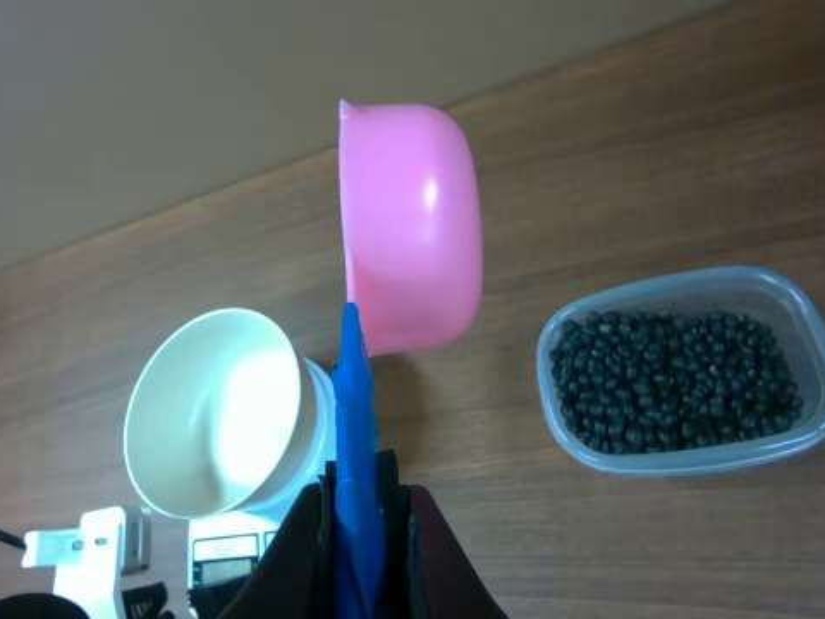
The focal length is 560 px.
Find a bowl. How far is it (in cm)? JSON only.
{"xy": [750, 291], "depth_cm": 34.8}
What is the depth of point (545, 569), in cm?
38.6
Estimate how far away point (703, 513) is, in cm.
36.2
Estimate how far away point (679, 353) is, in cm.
36.7
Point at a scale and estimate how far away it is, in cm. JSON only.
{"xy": [231, 535], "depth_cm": 47.0}
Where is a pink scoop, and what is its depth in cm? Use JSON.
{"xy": [411, 217], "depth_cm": 11.9}
